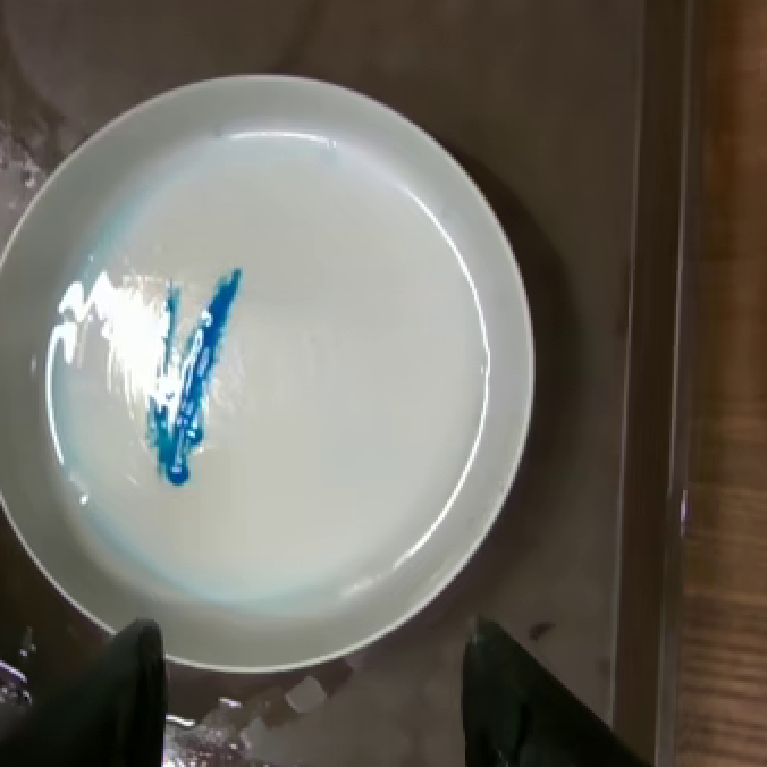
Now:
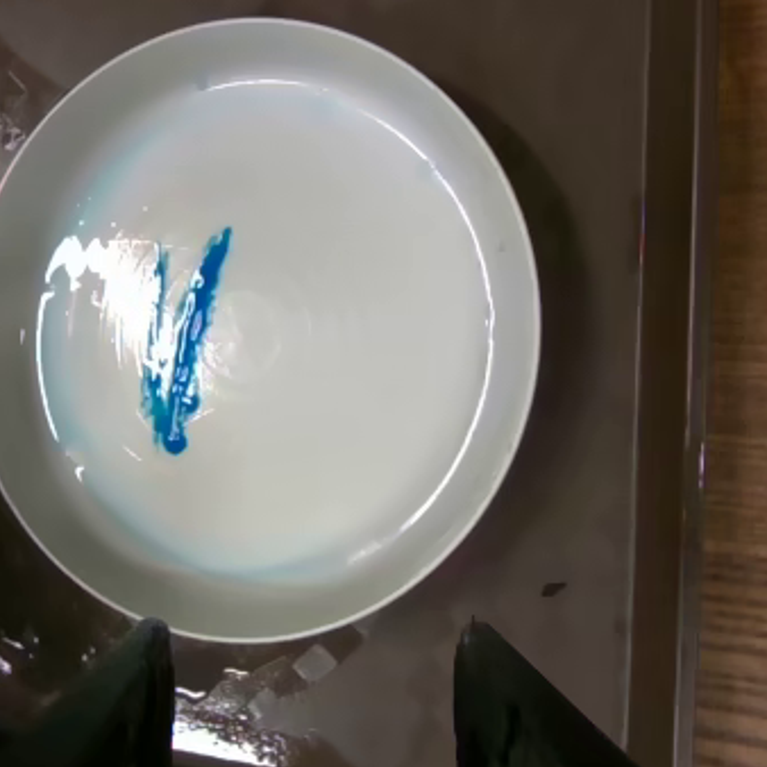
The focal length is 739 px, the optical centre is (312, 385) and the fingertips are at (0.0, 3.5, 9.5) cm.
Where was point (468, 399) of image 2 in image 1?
[462, 443]
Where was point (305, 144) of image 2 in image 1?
[314, 193]
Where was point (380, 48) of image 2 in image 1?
[386, 108]
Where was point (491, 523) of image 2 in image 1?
[482, 561]
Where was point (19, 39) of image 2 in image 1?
[43, 83]
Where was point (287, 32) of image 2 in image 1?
[300, 90]
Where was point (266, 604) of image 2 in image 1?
[260, 635]
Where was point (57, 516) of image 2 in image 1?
[58, 537]
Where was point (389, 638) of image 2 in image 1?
[379, 674]
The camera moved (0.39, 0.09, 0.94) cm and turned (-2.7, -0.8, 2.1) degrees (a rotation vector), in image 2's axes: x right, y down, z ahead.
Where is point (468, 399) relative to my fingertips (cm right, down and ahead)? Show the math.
Same point in image 1: (462, 443)
Lens distortion: small
Corrected for the turn = (462, 443) rotated by (2.7, 0.8, -2.1) degrees = (474, 402)
Disparity in x = 474 − 468 = 6 px, too small to triangulate
Estimated depth ≈ 21.6 cm
Right of the camera = (x − centre x) × depth ÷ focal length = (468 − 312) × 21.6 ÷ 739 = 4.6 cm
Down from the camera = (y − centre y) × depth ÷ focal length = (399 − 385) × 21.6 ÷ 739 = 0.4 cm
Offset = (right, down, depth) − fingertips = (4.6, 0.4, 21.6) − (0.0, 3.5, 9.5) = (4.6, -3.1, 12.1) cm
Between the fingers? no
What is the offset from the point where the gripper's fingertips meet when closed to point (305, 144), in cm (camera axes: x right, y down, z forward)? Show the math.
Same point in image 1: (314, 193)
Lens distortion: small
Corrected for the turn = (314, 193) rotated by (2.7, 0.8, -2.1) degrees = (317, 155)
Disparity in x = 317 − 305 = 12 px
Pixels from centre = 317 − 312 = 5 px
Depth = (focal length × move right − pixels from centre × move ahead) ÷ disparity = (739 × 0.39 − 5 × 0.94) ÷ 12 = (288.21 − 4.7) ÷ 12 = 283.51 ÷ 12 = 23.6 cm
Right of the camera = (x − centre x) × depth ÷ focal length = (305 − 312) × 23.6 ÷ 739 = -0.2 cm
Down from the camera = (y − centre y) × depth ÷ focal length = (144 − 385) × 23.6 ÷ 739 = -7.7 cm
Offset = (right, down, depth) − fingertips = (-0.2, -7.7, 23.6) − (0.0, 3.5, 9.5) = (-0.2, -11.2, 14.1) cm
Between the fingers? no
